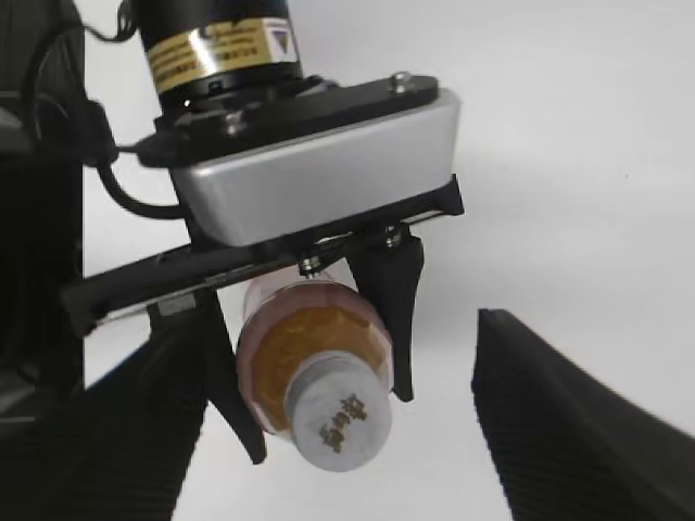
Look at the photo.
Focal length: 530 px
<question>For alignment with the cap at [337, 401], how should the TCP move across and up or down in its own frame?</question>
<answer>Left by 0.2cm, down by 3.0cm.</answer>
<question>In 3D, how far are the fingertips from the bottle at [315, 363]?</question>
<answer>Around 4.6cm.</answer>
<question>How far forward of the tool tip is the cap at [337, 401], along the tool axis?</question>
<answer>Around 1.9cm.</answer>
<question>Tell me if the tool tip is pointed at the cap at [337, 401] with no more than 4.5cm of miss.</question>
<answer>Yep.</answer>
